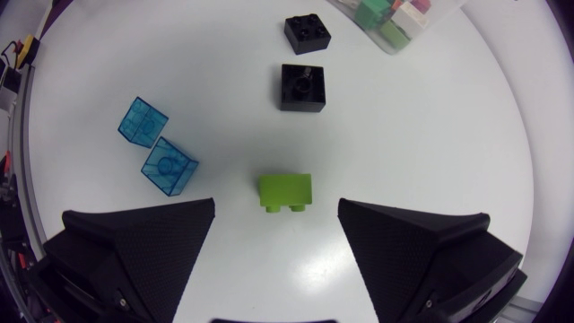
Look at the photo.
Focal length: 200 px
Quick one: is the green brick at (283, 188) under 0.29 inches wide? (yes/no)
no

The green brick at (283, 188) — how long is it in inches?
1.2 inches or so.

